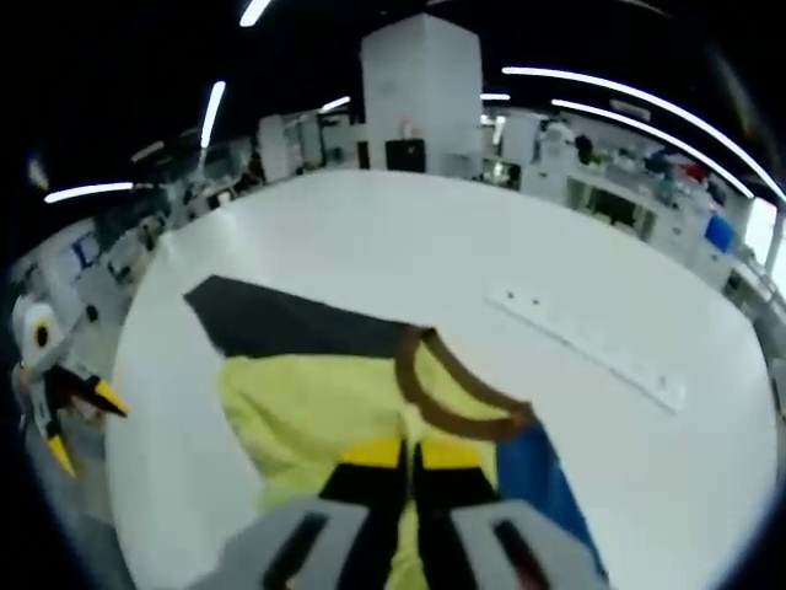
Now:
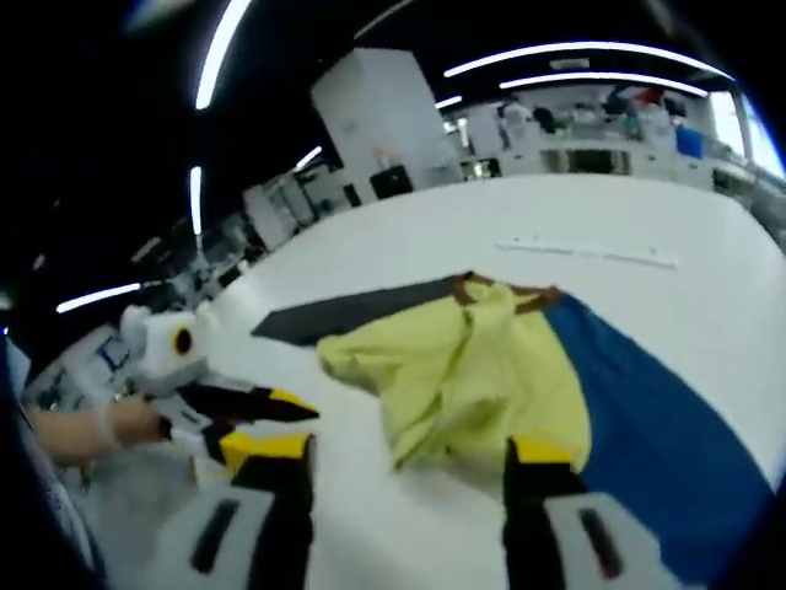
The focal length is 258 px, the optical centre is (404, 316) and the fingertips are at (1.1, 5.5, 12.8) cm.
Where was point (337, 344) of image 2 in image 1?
[241, 376]
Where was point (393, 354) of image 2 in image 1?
[286, 442]
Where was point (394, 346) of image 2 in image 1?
[294, 424]
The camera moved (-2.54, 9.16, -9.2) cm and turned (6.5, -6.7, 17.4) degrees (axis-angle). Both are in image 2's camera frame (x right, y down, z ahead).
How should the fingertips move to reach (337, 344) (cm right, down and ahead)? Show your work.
In image 1: (241, 376)
Lens distortion: too large to triangulate
Depth ≈ 32.4 cm
Right of the camera ≈ -8.7 cm
Down from the camera ≈ 3.6 cm
Offset = (right, down, depth) - fingertips = (-8.7, 3.6, 32.4) - (1.1, 5.5, 12.8) = (-9.8, -1.9, 19.6) cm
If I closed now, would that point be between the fingertips? no
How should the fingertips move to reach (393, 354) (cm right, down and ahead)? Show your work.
In image 1: (286, 442)
Lens distortion: too large to triangulate
Depth ≈ 25.2 cm
Right of the camera = (x - centre x) × depth / focal length = (393 - 404) × 25.2 / 258 = -1.1 cm
Down from the camera = (y - centre y) × depth / focal length = (354 - 316) × 25.2 / 258 = 3.7 cm
Offset = (right, down, depth) - fingertips = (-1.1, 3.7, 25.2) - (1.1, 5.5, 12.8) = (-2.2, -1.8, 12.4) cm
If I closed now, would that point be between the fingertips? no
